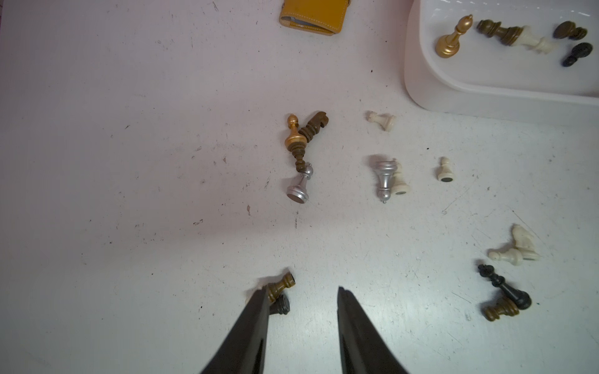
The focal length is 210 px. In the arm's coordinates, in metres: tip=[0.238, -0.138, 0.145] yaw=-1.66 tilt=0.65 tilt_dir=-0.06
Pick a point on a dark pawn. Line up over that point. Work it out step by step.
Dark pawn: pixel (279, 308)
Going straight down, the gripper lands at: (304, 257)
Gap right in the picture ≈ -0.024 m
Gap up in the picture ≈ -0.044 m
Picture right, in the arm's axes = (cos(yaw), sin(yaw)) = (cos(-1.66), sin(-1.66)) = (-0.089, -0.996)
Picture up, in the arm's axes = (-sin(yaw), cos(yaw)) = (0.996, -0.089)
Move = gap right · picture right + gap up · picture up = -0.024 · (-0.089, -0.996) + (-0.044) · (0.996, -0.089) = (-0.042, 0.028) m
New position = tip + move = (0.238, -0.138) + (-0.042, 0.028) = (0.196, -0.110) m
Length of the move = √((-0.042)² + 0.028²) = 0.050 m
Lined up before the move (within 0.02 m)? 0.050 ≥ 0.02, so no
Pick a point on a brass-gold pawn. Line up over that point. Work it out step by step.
Brass-gold pawn: pixel (448, 44)
Going straight down, the gripper lands at: (304, 257)
Gap right in the picture ≈ 0.170 m
Gap up in the picture ≈ 0.223 m
Picture right, in the arm's axes = (cos(yaw), sin(yaw)) = (cos(-1.66), sin(-1.66)) = (-0.089, -0.996)
Picture up, in the arm's axes = (-sin(yaw), cos(yaw)) = (0.996, -0.089)
Move = gap right · picture right + gap up · picture up = 0.170 · (-0.089, -0.996) + 0.223 · (0.996, -0.089) = (0.207, -0.189) m
New position = tip + move = (0.238, -0.138) + (0.207, -0.189) = (0.445, -0.327) m
Length of the move = √(0.207² + (-0.189)²) = 0.280 m
Lined up before the move (within 0.02 m)? 0.280 ≥ 0.02, so no
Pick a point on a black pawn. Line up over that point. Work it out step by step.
Black pawn: pixel (518, 296)
Going straight down, the gripper lands at: (304, 257)
Gap right in the picture ≈ 0.209 m
Gap up in the picture ≈ -0.034 m
Picture right, in the arm's axes = (cos(yaw), sin(yaw)) = (cos(-1.66), sin(-1.66)) = (-0.089, -0.996)
Picture up, in the arm's axes = (-sin(yaw), cos(yaw)) = (0.996, -0.089)
Move = gap right · picture right + gap up · picture up = 0.209 · (-0.089, -0.996) + (-0.034) · (0.996, -0.089) = (-0.052, -0.205) m
New position = tip + move = (0.238, -0.138) + (-0.052, -0.205) = (0.186, -0.343) m
Length of the move = √((-0.052)² + (-0.205)²) = 0.211 m
Lined up before the move (within 0.02 m)? 0.211 ≥ 0.02, so no
